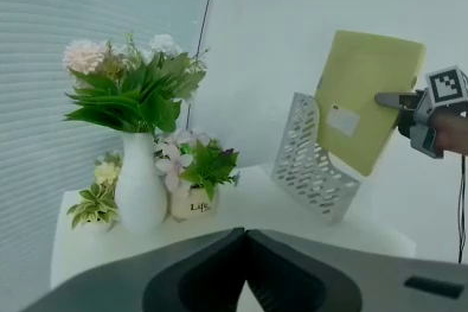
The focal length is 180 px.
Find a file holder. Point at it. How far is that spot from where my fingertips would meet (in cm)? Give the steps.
Where the fingertips would meet: at (259, 227), depth ≈ 11.0 cm
File holder: at (315, 163), depth ≈ 48.8 cm
Forward = object depth − fingertip depth = 48.8 − 11.0 = 37.8 cm
Right of the fingertips ≈ 18.8 cm
Down from the fingertips ≈ -0.1 cm
Distance = √(forward² + right² + down²) = √(37.8² + 18.8² + (-0.1)²) = 42.2 cm
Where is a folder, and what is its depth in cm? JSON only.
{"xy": [364, 112], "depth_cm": 37.8}
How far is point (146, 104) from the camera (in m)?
0.222
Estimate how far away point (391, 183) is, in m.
0.733
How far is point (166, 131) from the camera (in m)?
0.262
